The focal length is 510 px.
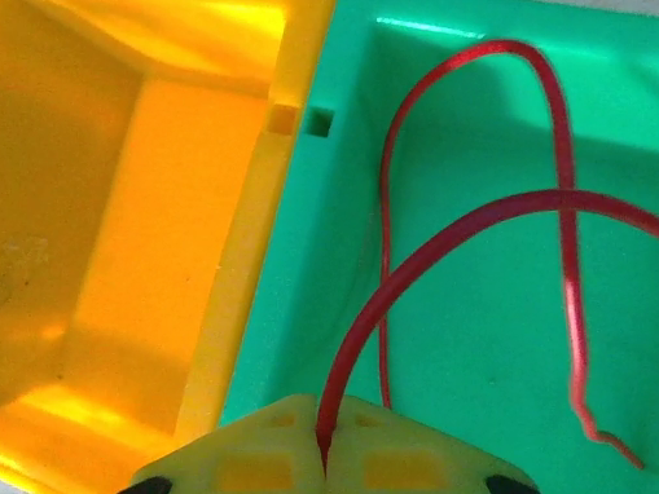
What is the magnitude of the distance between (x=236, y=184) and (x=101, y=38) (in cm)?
7.1

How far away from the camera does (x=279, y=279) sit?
0.370ft

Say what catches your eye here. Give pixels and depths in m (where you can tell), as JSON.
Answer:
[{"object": "red strand", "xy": [563, 206]}, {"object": "green bin", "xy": [330, 245], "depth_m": 0.125}]

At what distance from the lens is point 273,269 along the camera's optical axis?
11.3 centimetres

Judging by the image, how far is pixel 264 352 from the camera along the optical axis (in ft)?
0.369

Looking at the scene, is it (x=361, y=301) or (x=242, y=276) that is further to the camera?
(x=361, y=301)

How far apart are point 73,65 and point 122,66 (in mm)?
25

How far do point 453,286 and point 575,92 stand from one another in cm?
7.7

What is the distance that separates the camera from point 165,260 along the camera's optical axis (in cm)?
20.7

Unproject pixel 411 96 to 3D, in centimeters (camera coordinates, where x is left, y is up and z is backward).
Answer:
(-2.2, 4.1, -13.6)

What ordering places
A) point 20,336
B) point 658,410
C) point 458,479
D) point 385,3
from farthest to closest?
point 20,336 > point 658,410 > point 385,3 > point 458,479

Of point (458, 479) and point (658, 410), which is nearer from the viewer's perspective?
point (458, 479)

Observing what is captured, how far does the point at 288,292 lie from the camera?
0.112 m

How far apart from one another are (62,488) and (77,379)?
58 millimetres

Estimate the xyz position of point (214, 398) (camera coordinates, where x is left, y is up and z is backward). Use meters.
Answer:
(0.026, -0.035, -0.116)

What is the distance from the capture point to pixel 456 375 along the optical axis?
17.4 cm

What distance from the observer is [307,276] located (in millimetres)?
114

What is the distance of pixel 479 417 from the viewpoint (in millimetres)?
171
